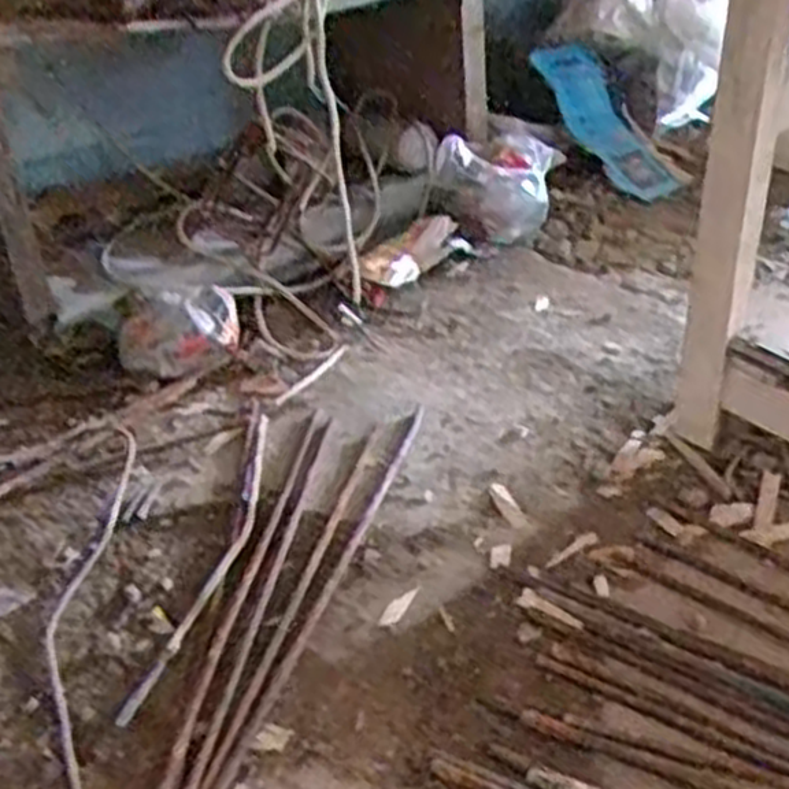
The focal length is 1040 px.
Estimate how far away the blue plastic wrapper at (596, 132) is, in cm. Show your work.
Endpoints: (550, 46), (652, 201)
Real size ≈ 32.6 cm
Size in the image = √((652 − 550)² + (201 − 46)²) = 186 px
Depth = focal length × real size / size in the image = 1040 × 32.6 / 186 = 182.3 cm
